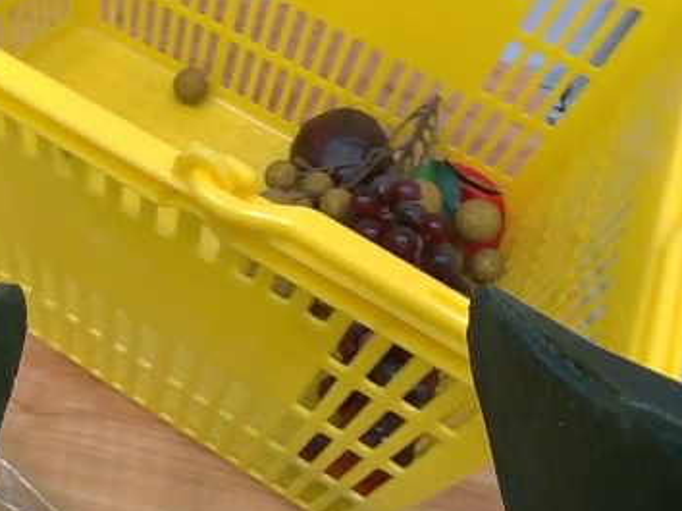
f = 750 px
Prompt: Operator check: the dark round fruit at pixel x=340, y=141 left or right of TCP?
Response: right

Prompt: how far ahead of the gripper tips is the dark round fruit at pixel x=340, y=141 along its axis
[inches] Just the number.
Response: 10.9

